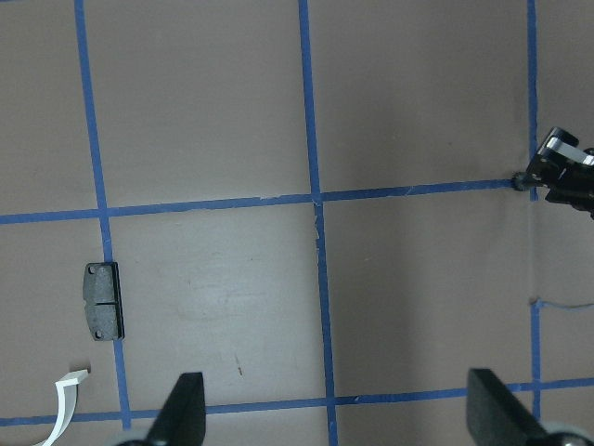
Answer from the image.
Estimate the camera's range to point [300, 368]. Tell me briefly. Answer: 500 millimeters.
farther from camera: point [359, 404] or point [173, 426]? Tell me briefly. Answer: Point [359, 404] is further away.
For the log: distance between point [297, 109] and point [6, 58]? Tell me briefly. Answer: Best guess: 320 millimeters.
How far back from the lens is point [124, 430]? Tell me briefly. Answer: Maybe 508 millimeters.
